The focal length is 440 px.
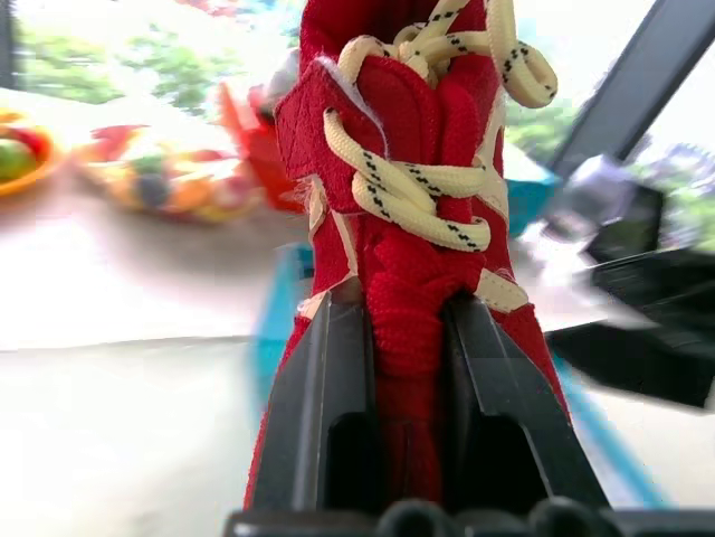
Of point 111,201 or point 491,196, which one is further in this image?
point 111,201

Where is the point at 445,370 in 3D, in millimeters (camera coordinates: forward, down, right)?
(71, 16, 14)

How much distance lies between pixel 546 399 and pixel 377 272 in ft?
0.12

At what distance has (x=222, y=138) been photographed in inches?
14.52

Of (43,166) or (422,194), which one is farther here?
(43,166)

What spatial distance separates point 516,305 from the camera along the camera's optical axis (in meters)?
0.09

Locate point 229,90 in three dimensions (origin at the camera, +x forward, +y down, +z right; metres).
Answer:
(0.433, -0.183, -0.126)

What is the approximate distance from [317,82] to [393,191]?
0.03 meters

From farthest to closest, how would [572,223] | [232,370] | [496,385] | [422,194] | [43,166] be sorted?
[572,223] > [43,166] > [232,370] > [422,194] > [496,385]

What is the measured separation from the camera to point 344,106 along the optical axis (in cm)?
8.7

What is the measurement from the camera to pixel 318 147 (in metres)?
0.09

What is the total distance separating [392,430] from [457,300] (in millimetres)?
25

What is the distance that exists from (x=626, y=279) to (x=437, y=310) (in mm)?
148

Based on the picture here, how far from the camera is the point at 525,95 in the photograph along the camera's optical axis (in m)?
0.09

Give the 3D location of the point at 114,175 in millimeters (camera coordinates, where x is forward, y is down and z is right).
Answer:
(321, -73, -179)

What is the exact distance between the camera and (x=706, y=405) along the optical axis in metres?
0.15

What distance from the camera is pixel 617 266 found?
19.1 centimetres

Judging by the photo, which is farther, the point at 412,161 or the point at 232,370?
the point at 232,370

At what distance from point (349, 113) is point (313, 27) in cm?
3.0

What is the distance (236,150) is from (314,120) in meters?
0.29

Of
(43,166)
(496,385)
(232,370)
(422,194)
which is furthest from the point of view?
(43,166)

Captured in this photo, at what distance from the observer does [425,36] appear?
0.09 meters

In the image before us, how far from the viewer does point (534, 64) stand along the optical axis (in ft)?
0.28
